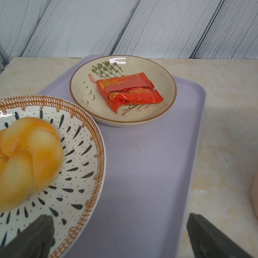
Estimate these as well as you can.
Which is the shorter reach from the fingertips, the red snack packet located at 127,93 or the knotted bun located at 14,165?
The knotted bun, it's closer.
